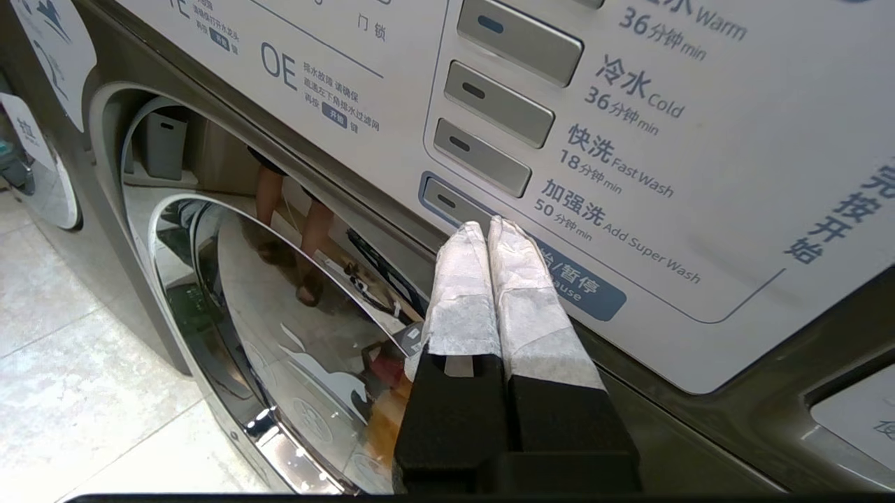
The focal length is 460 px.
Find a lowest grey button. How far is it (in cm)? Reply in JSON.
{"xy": [507, 173], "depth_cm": 12.0}
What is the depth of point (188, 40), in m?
0.174
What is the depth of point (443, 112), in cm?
12.1
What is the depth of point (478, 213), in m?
0.133
